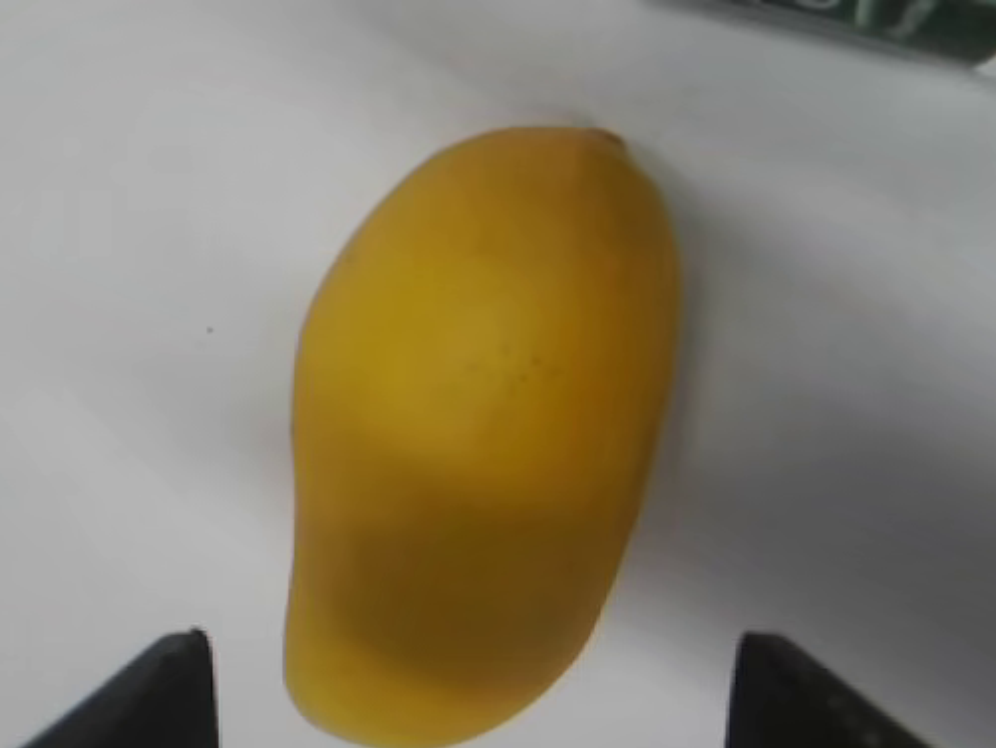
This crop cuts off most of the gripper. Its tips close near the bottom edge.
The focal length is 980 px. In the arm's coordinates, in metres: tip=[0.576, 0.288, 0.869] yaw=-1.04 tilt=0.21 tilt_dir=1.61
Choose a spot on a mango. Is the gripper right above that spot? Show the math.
Mango: at (488, 357)
Spot straight below the gripper: (508, 596)
Offset right in the image ≈ -0.004 m
Offset up in the image ≈ 0.040 m
Image right, in the arm's axes = (cos(yaw), sin(yaw)) = (cos(-1.04), sin(-1.04)) = (0.506, -0.862)
Image up, in the arm's axes = (-sin(yaw), cos(yaw)) = (0.862, 0.506)
Move = offset right × image right + offset up × image up = -0.004 × (0.506, -0.862) + 0.040 × (0.862, 0.506) = (0.032, 0.024) m
Target = tip + move = (0.576, 0.288) + (0.032, 0.024) = (0.608, 0.312) m
Distance to move = √(0.032² + 0.024²) = 0.040 m
Lined up (within 0.02 m)? 0.040 ≥ 0.02, so no
